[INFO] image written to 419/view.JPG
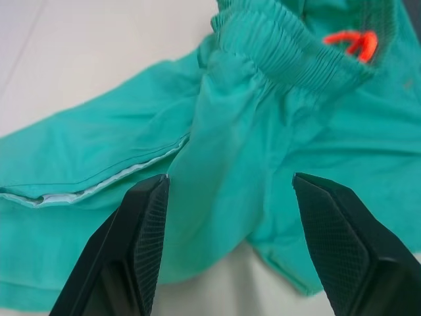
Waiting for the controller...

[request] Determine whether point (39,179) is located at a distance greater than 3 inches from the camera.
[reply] yep
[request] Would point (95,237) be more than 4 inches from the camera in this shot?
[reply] nope
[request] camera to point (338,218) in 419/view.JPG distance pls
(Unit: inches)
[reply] 2.8 inches
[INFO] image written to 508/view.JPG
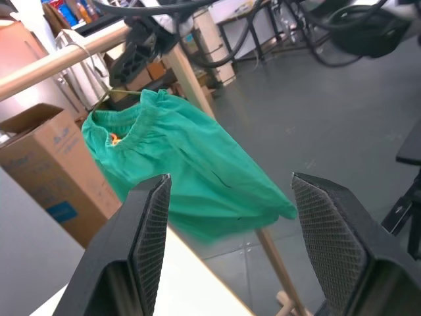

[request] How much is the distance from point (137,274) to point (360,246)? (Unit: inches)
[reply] 2.1 inches
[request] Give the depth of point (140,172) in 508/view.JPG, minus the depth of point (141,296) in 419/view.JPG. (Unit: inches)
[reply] 13.4 inches
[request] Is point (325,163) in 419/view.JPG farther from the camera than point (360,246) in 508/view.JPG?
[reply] yep
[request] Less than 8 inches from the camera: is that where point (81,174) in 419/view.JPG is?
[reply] yep
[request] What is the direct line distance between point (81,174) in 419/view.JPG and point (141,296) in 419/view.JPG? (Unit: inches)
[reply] 4.6 inches
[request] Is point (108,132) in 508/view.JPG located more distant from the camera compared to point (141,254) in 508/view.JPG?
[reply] yep
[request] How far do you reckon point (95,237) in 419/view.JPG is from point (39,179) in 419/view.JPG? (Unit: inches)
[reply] 5.1 inches
